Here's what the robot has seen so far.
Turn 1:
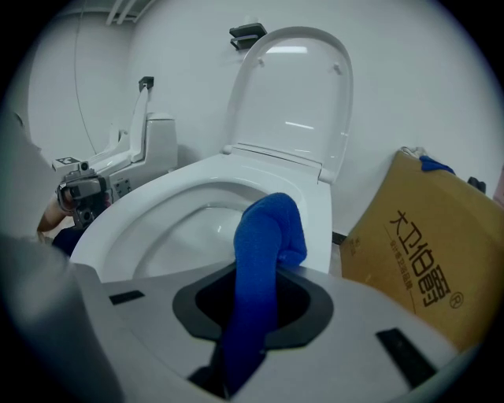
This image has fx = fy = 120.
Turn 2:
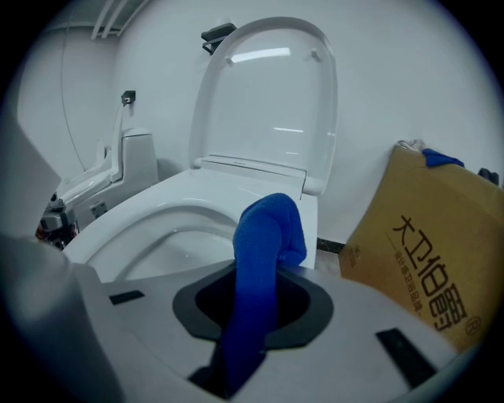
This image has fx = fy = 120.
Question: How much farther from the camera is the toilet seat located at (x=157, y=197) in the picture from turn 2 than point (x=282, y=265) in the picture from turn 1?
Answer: 0.125 m.

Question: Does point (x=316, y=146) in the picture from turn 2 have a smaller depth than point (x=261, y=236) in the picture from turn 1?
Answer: Nope.

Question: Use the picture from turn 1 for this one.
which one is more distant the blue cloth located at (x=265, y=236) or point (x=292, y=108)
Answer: Point (x=292, y=108).

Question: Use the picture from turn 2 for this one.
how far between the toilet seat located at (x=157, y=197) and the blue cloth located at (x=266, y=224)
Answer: 0.253 m.

